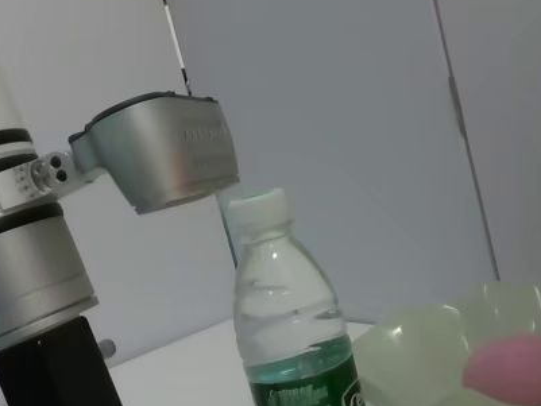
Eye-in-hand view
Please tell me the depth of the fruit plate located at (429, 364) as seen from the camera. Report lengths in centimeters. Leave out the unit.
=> 56.1
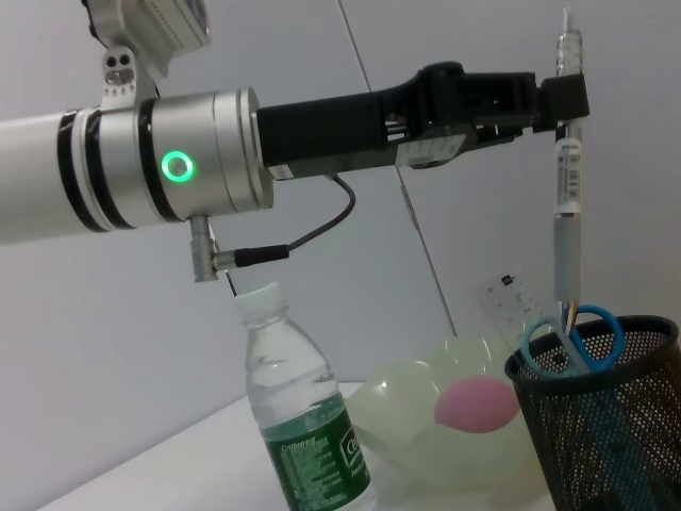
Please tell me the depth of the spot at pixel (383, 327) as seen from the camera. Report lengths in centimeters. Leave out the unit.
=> 73.4
